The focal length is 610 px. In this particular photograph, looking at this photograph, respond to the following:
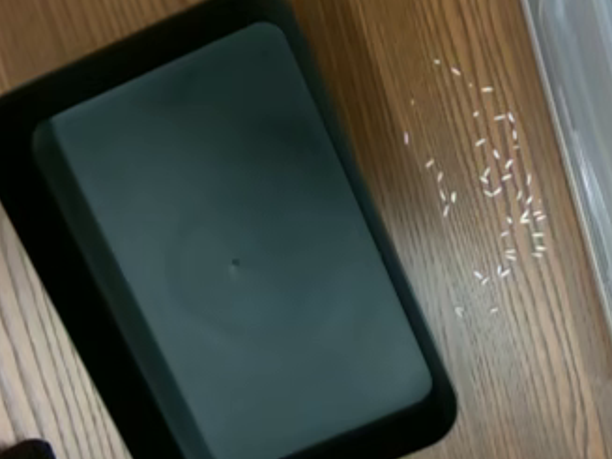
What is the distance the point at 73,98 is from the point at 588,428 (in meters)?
0.374

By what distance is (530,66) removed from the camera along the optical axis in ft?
1.143

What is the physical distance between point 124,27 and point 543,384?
1.091 ft

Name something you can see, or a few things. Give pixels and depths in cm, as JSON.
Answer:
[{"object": "black tray bin", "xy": [221, 259], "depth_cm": 37.6}]

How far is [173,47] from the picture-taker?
360 mm

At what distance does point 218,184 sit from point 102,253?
3.32 inches

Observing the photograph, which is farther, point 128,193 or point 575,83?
point 128,193

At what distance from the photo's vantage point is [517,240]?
0.359 meters

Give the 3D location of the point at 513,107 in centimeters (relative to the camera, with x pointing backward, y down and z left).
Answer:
(-35.2, -7.1, -12.2)

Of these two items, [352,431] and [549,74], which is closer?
[549,74]

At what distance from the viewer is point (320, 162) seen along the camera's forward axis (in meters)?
0.364

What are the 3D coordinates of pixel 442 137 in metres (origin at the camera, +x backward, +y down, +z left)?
(-0.357, -0.054, -0.081)

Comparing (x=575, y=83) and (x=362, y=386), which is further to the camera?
(x=362, y=386)

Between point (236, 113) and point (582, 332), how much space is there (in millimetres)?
249

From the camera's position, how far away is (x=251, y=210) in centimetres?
37.1

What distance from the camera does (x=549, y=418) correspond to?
368 millimetres

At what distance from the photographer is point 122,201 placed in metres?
0.378

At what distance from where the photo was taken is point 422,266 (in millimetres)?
366
